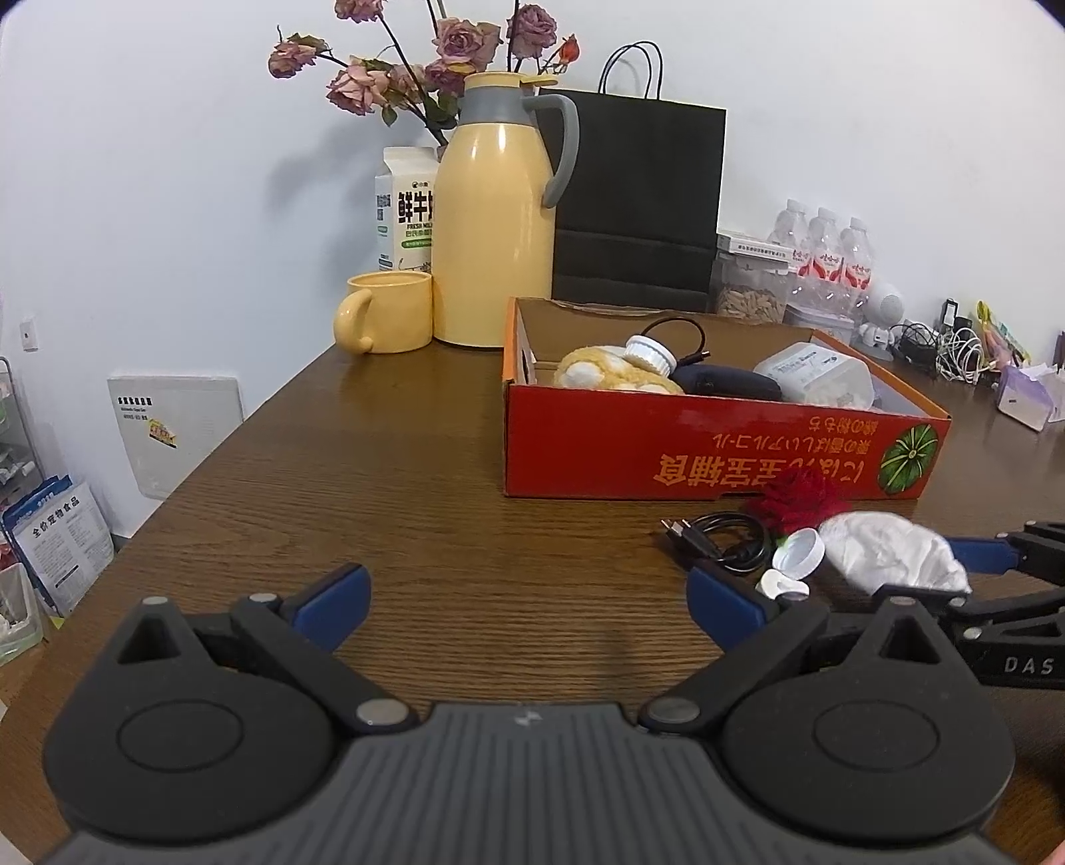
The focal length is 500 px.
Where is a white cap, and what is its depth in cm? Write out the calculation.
Position in the image: (645, 352)
Edges: (626, 344), (676, 366)
Span in pixels = √((676 − 626)² + (366 − 344)²) = 55 px
True span ≈ 4.0 cm
Distance = focal length × true span / span in pixels = 500 × 4.0 / 55 = 36.4 cm
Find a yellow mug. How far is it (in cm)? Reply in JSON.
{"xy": [386, 313], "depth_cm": 49.3}
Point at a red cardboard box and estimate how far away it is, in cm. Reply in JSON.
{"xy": [571, 442], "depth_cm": 27.0}
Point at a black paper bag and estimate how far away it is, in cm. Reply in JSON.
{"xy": [638, 208], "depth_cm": 59.4}
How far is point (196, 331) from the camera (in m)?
0.81
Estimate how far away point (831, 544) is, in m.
0.22
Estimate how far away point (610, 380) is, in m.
0.33
